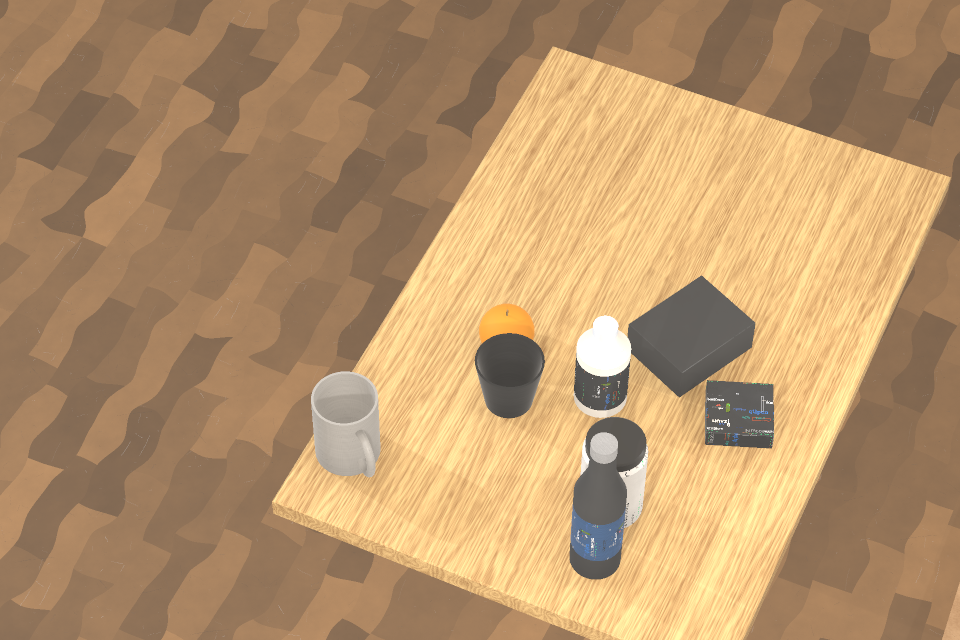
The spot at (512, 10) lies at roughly 4.21 m from the camera.
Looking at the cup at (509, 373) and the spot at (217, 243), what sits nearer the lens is the cup at (509, 373).
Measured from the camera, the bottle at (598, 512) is 2.65 m away.
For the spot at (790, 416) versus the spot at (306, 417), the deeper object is the spot at (306, 417).
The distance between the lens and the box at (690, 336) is 2.91 m.
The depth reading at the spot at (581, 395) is 2.88 m.
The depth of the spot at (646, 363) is 2.94 m.
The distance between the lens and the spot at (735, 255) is 3.06 m.
